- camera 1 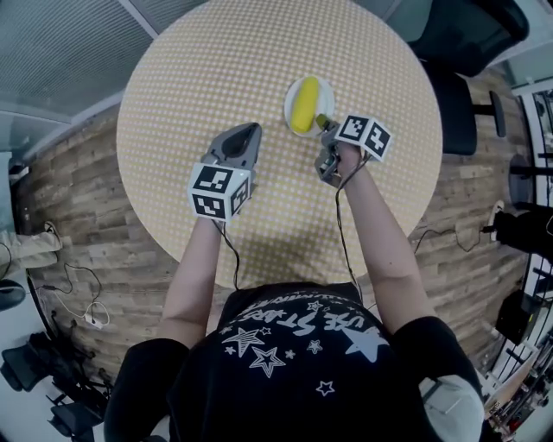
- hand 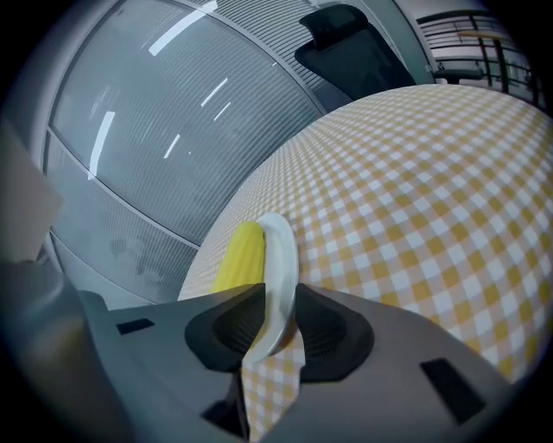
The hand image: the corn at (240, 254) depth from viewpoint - 140 millimetres.
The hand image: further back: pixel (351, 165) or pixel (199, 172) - Pixel (199, 172).
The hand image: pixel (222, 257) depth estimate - 284 millimetres.
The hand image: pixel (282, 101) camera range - 482 millimetres.
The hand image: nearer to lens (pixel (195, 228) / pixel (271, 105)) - Pixel (271, 105).
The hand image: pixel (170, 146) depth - 451 millimetres.
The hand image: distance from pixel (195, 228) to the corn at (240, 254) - 700 millimetres.
